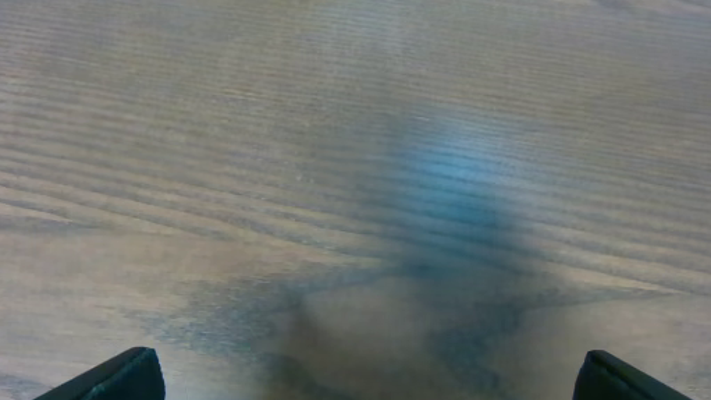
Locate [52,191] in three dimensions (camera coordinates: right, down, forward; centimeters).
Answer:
(-13.8, -0.4, 20.6)

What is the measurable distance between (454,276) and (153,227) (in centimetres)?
13.4

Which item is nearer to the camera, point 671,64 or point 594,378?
point 594,378

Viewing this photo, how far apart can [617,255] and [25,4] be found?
1.106 ft

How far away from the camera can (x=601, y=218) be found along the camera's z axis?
0.688ft

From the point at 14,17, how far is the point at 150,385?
0.258 metres

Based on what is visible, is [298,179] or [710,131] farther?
[710,131]

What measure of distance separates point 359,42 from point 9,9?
196 mm

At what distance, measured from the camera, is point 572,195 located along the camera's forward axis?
0.215 metres

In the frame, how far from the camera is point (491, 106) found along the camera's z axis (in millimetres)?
237

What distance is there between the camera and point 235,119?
228mm

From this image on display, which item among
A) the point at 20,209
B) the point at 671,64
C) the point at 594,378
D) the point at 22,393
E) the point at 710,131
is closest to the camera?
the point at 594,378

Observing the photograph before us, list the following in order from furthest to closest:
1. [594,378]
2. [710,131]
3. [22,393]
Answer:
[710,131] → [22,393] → [594,378]

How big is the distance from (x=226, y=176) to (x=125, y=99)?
70 mm

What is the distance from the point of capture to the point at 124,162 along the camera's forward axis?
0.704 feet

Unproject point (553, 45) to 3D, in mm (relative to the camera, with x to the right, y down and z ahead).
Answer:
(114, -89, 259)

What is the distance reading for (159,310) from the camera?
0.605 feet

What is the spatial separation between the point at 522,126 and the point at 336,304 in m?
0.132

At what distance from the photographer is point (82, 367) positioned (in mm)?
174

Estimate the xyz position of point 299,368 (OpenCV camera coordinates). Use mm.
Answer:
(-22, 66, 176)

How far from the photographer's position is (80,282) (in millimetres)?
188

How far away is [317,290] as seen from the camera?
0.190m
